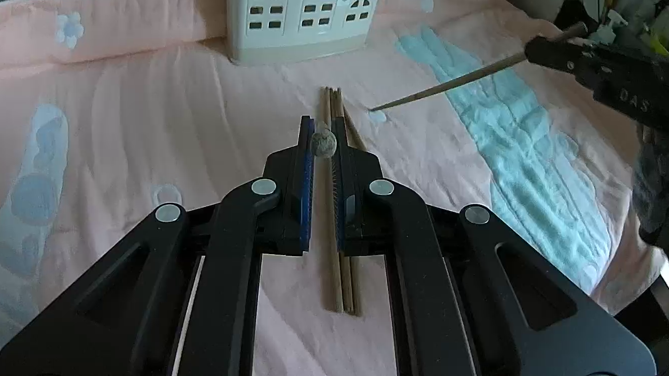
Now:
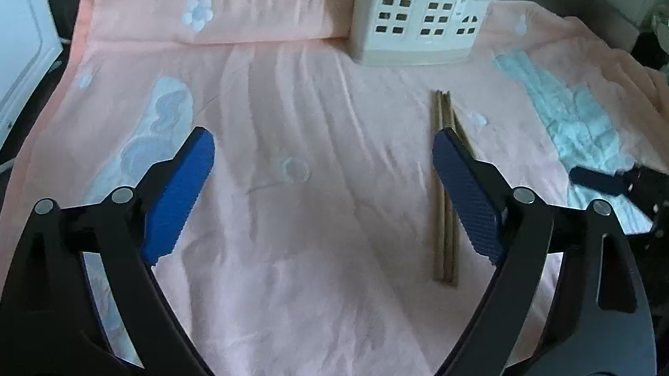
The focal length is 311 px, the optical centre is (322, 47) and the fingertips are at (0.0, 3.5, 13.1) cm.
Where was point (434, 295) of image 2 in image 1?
[337, 326]
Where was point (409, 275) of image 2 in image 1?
[303, 306]
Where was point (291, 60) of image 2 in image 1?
[163, 69]
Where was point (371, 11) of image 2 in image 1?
[241, 7]
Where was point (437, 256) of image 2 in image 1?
[334, 282]
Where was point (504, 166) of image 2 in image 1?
[410, 169]
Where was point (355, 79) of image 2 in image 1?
[232, 84]
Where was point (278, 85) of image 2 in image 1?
[149, 100]
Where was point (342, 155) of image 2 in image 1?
[215, 173]
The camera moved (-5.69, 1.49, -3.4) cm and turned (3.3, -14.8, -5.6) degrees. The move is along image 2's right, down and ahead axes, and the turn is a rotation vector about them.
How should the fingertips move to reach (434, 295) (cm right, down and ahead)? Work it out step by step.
Same point in image 1: (337, 326)
Lens distortion: too large to triangulate
Depth ≈ 16.4 cm
Right of the camera ≈ 8.3 cm
Down from the camera ≈ 18.4 cm
Offset = (right, down, depth) − fingertips = (8.3, 18.4, 16.4) − (0.0, 3.5, 13.1) = (8.3, 14.9, 3.3) cm
Would the fingertips close on that exact spot? no
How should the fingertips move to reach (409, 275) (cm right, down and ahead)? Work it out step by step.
Same point in image 1: (303, 306)
Lens distortion: too large to triangulate
Depth ≈ 18.0 cm
Right of the camera ≈ 6.5 cm
Down from the camera ≈ 17.1 cm
Offset = (right, down, depth) − fingertips = (6.5, 17.1, 18.0) − (0.0, 3.5, 13.1) = (6.5, 13.6, 4.9) cm
Would the fingertips close on that exact spot? no
